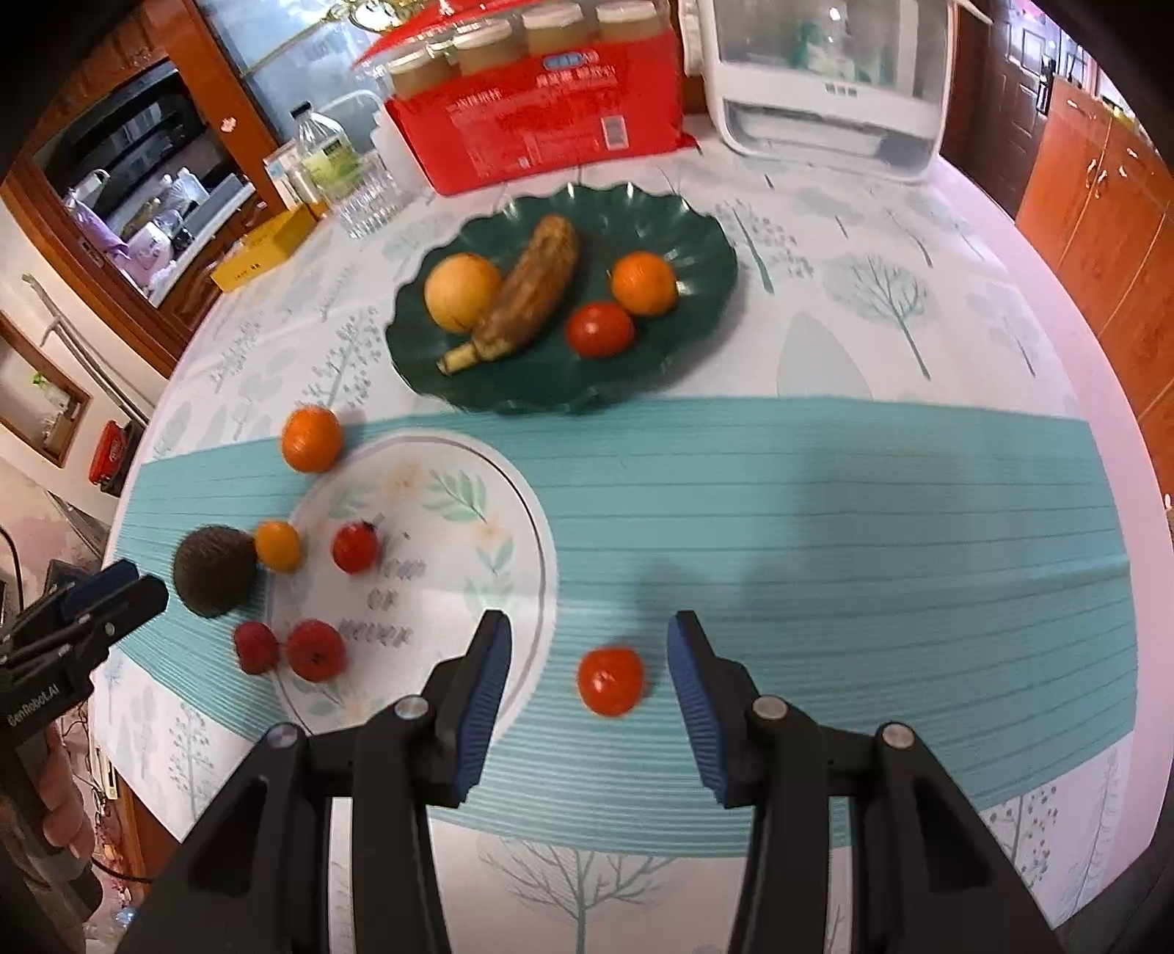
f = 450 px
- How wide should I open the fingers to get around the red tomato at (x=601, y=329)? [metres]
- Edge to edge, the red tomato at (x=601, y=329) spans 0.037 m.
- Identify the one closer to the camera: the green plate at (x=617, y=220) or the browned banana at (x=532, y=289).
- Looking at the green plate at (x=617, y=220) and the browned banana at (x=532, y=289), what sits nearer the lens is the browned banana.
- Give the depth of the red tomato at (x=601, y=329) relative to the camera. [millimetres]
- From the viewpoint of this photo, the red tomato at (x=601, y=329) is 233 mm away.
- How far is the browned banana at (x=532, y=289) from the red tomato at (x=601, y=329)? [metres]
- The vector from the browned banana at (x=532, y=289) to the red tomato at (x=601, y=329) has a length of 0.052 m.
